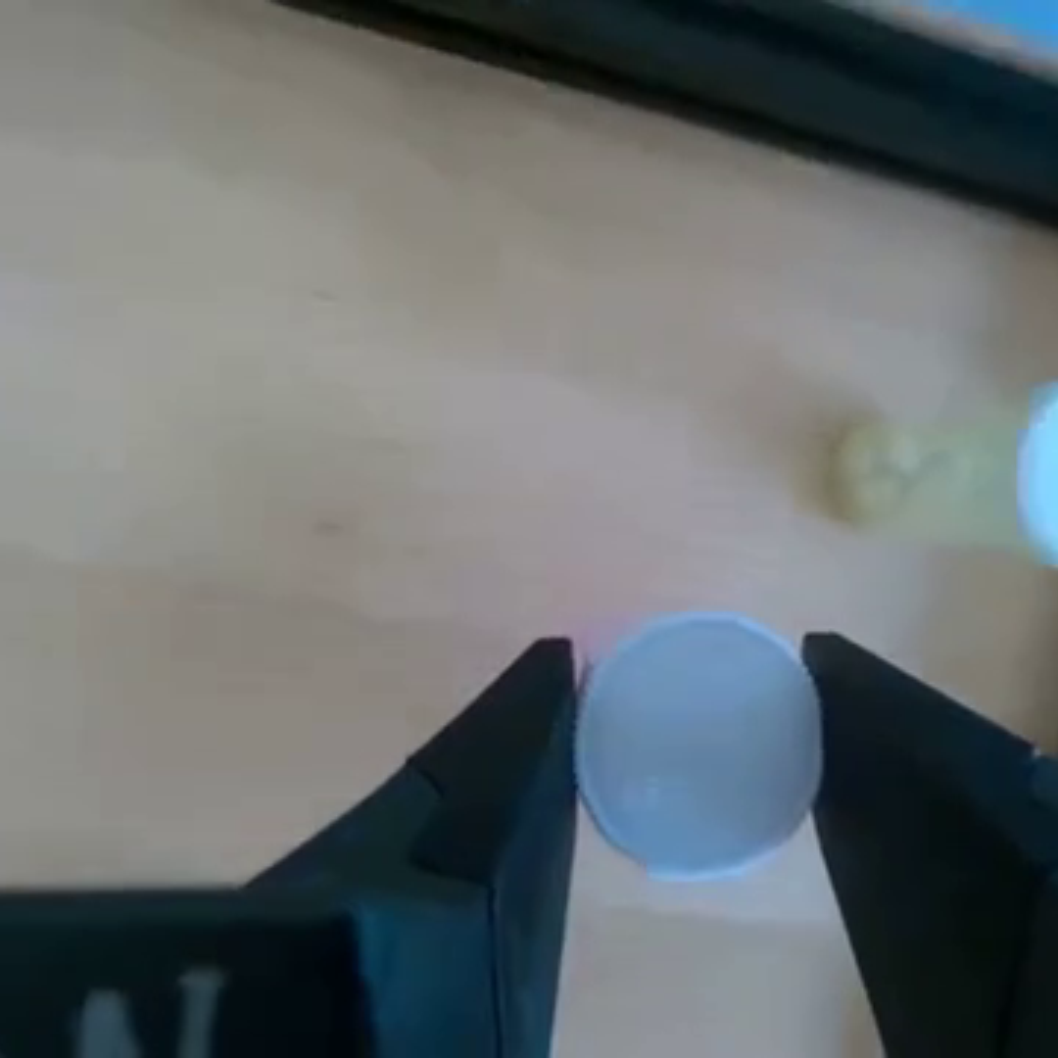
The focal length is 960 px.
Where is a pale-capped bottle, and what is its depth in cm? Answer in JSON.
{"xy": [689, 736], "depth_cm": 9.5}
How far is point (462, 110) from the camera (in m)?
0.17
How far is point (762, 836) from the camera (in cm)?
9.4
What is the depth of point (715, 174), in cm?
18.1
